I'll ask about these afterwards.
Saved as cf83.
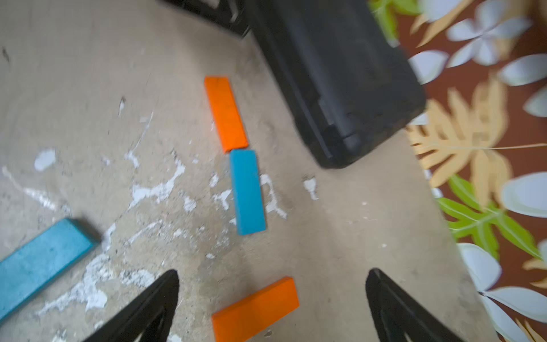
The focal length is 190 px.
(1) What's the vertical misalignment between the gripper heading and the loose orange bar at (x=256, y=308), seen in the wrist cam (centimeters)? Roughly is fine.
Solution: 11 centimetres down
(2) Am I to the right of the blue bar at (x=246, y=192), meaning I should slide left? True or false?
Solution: True
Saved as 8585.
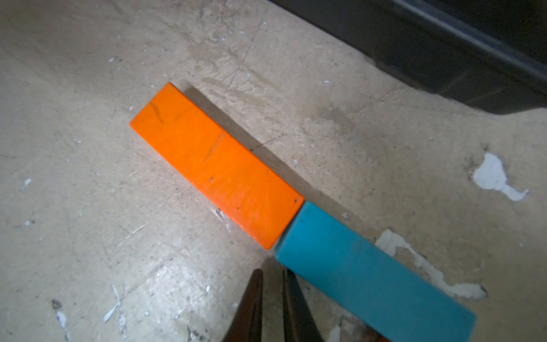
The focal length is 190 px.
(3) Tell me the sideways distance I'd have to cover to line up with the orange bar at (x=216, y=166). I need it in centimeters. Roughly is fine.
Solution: 3 centimetres left
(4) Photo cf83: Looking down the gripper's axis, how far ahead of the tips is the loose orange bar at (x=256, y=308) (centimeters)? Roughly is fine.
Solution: 5 centimetres
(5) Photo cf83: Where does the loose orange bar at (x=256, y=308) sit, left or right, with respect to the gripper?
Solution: Left
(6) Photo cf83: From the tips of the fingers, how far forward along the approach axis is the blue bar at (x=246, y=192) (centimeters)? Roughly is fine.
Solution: 12 centimetres
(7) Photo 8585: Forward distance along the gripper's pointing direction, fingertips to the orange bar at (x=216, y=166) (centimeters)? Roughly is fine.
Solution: 2 centimetres
